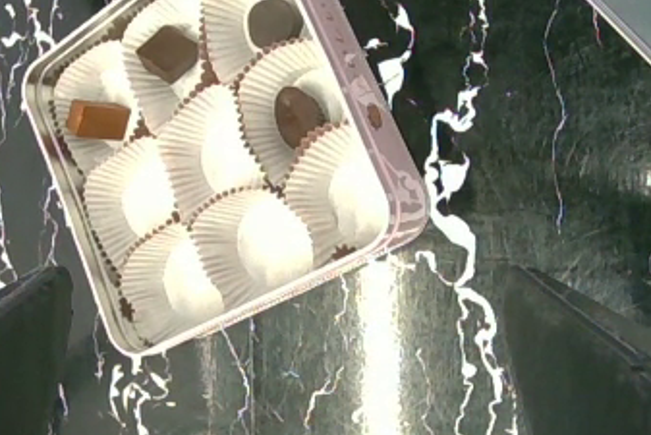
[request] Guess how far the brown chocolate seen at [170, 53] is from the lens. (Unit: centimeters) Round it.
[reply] 44
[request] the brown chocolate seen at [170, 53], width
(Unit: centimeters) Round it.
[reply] 3
